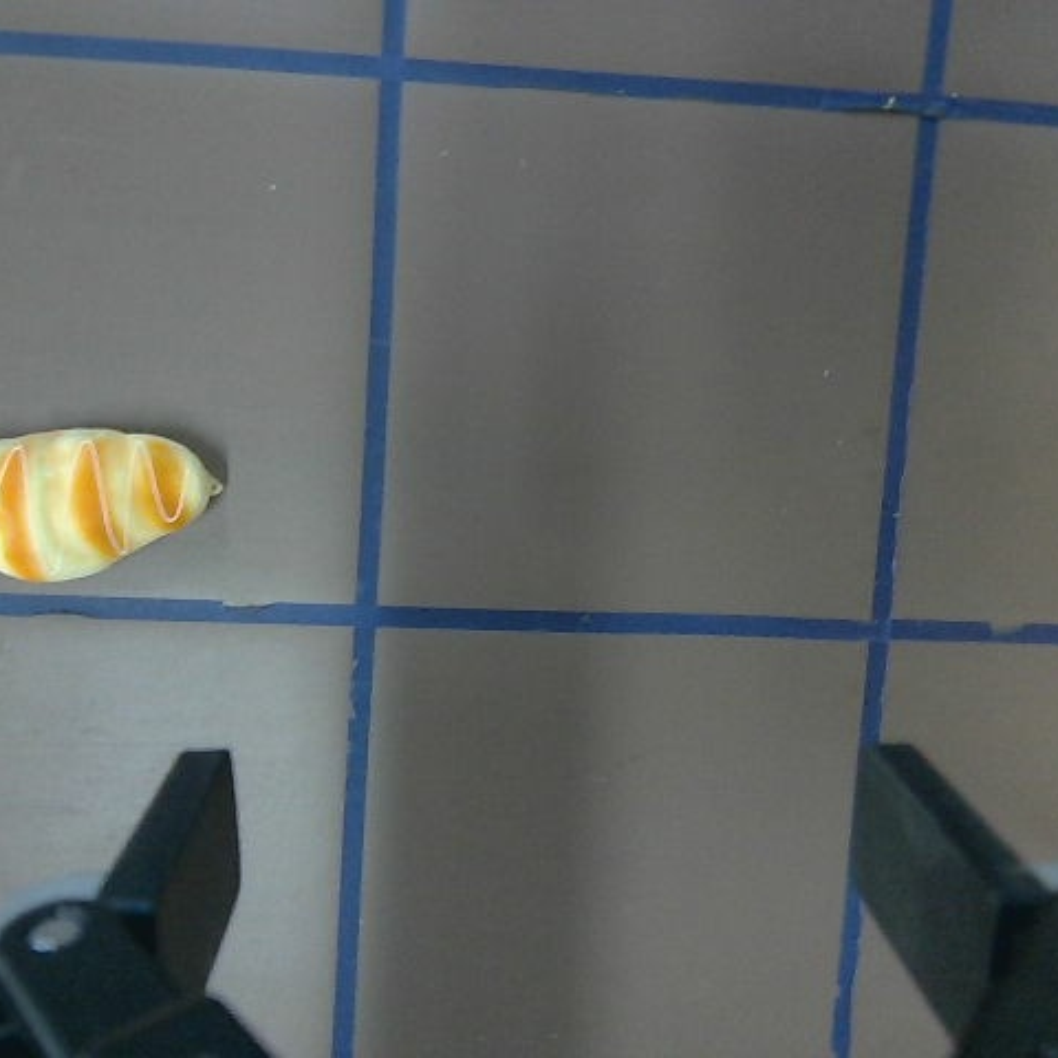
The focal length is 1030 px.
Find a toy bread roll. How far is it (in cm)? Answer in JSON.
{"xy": [49, 503], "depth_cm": 41.6}
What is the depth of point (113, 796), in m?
0.466
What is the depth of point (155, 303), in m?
0.449
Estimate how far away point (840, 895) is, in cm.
49.4
